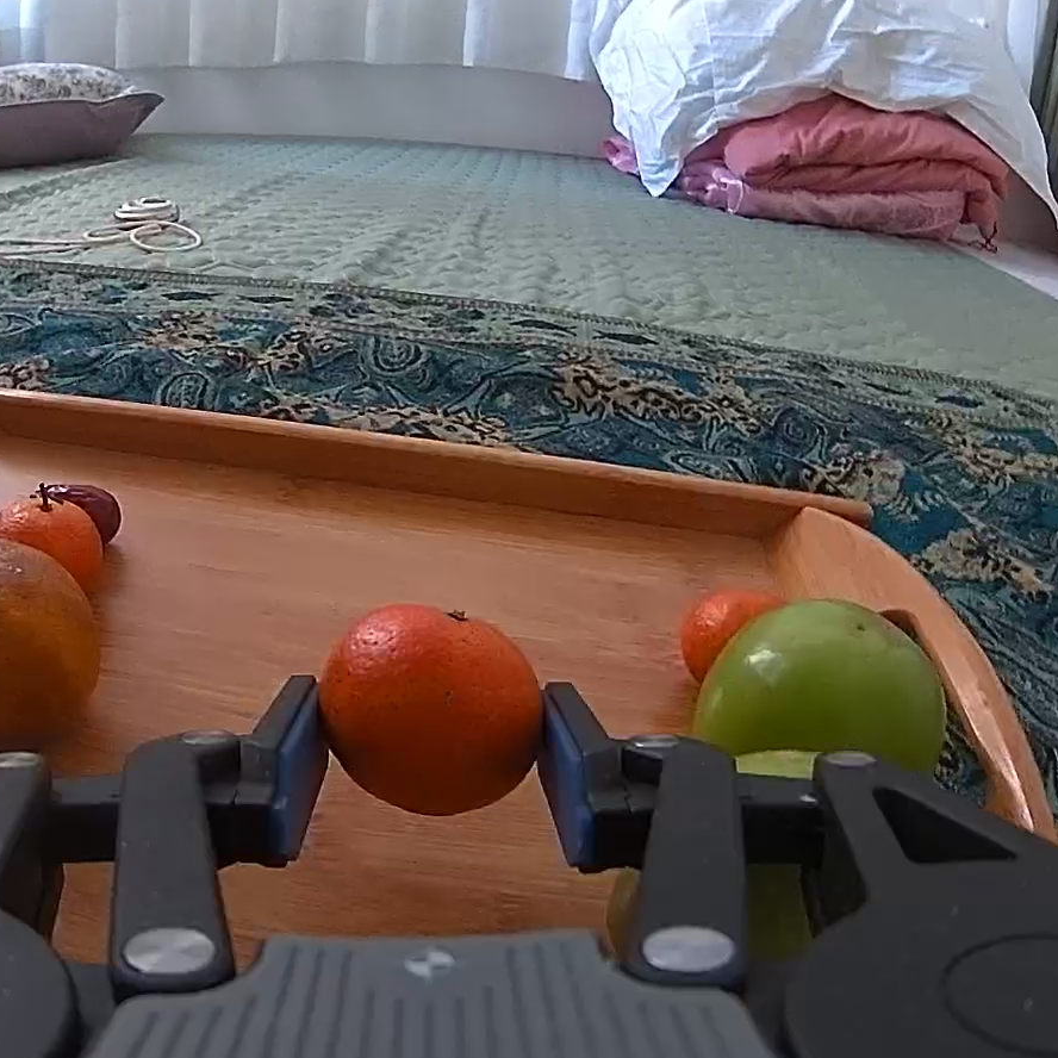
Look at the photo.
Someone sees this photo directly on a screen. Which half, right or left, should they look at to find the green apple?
right
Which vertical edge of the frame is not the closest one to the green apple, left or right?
left
